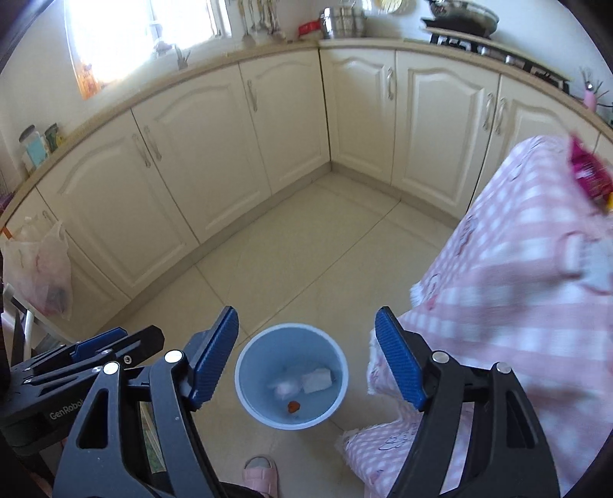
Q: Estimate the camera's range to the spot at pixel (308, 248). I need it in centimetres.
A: That's 103 centimetres.
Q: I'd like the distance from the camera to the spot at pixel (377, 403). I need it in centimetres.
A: Roughly 59 centimetres from the viewpoint.
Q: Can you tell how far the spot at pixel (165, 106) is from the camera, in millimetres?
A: I'd say 594 millimetres.
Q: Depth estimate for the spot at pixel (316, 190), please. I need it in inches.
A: Around 51 inches.
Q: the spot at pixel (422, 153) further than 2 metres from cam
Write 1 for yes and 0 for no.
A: 0
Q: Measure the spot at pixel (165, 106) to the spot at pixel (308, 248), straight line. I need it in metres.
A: roughly 0.82 metres
